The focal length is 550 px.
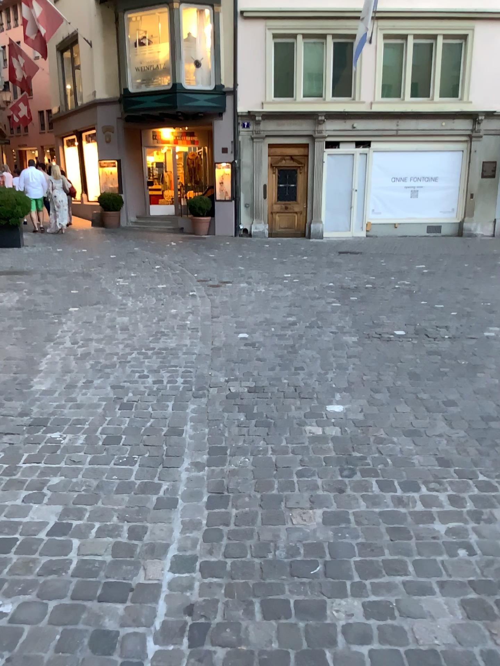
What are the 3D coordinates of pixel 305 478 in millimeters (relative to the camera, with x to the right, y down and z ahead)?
(249, 683, 2467)

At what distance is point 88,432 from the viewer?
9.61 ft

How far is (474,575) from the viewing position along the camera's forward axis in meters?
1.82

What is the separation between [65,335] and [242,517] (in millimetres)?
2975

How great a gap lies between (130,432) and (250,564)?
124 centimetres

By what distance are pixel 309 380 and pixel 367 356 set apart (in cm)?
69

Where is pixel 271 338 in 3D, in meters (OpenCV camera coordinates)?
(0.19, 0.11, 4.69)

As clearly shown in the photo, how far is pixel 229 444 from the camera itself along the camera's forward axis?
111 inches

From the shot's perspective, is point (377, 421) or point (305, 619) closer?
point (305, 619)

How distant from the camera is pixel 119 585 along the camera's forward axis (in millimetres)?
1818

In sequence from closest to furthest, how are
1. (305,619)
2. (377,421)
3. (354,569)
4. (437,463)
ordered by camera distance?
(305,619), (354,569), (437,463), (377,421)

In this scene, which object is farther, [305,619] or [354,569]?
[354,569]

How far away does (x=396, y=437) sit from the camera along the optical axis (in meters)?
2.84

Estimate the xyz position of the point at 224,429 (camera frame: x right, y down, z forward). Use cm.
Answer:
(-14, 56, 300)

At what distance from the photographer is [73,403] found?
3297 mm

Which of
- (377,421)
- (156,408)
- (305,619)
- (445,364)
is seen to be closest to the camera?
(305,619)

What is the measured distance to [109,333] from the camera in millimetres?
4758

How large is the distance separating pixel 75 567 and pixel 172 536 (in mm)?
357

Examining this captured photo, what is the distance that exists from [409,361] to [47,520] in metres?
2.78

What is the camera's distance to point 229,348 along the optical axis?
441cm

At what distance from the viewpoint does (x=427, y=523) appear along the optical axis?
2.11 m

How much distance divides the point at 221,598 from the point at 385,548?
0.62 meters
